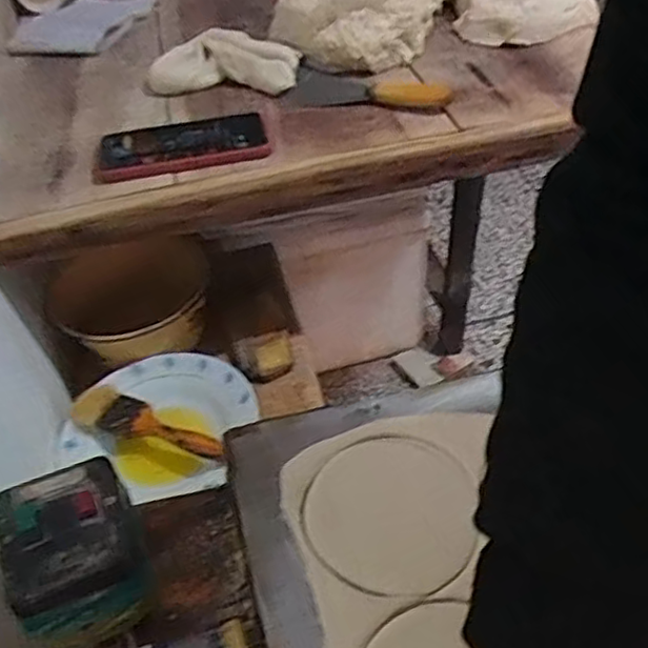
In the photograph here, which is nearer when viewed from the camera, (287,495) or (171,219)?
(287,495)

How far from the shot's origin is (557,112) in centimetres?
69.4

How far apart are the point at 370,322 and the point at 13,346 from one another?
768 millimetres

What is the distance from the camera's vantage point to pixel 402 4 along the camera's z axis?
0.791 m

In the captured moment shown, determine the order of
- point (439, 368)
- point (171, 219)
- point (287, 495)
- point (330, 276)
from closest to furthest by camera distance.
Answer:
1. point (287, 495)
2. point (171, 219)
3. point (330, 276)
4. point (439, 368)

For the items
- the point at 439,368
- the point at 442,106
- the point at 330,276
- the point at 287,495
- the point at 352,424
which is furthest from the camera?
the point at 439,368

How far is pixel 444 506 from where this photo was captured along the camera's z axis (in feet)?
1.547

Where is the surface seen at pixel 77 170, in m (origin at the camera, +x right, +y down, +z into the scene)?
(-0.240, -0.149, 0.671)

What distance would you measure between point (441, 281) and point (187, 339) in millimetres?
651

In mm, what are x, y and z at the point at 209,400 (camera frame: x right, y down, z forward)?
(-123, 82, 741)

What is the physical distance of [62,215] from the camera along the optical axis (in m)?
0.614

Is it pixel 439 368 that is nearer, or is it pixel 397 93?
pixel 397 93

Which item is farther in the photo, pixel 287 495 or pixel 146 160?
pixel 146 160

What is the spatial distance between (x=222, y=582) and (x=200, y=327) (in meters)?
0.366

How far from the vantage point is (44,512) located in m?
0.417

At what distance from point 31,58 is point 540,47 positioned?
0.624 meters

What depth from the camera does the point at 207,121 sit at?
2.331ft

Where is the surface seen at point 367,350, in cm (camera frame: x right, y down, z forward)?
(8.8, 5.4, 138.1)

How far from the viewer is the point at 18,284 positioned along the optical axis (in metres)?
0.649

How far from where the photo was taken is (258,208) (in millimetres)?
656

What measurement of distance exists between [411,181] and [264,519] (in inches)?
14.43

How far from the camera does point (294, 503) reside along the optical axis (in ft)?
1.574

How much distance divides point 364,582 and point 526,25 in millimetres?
668
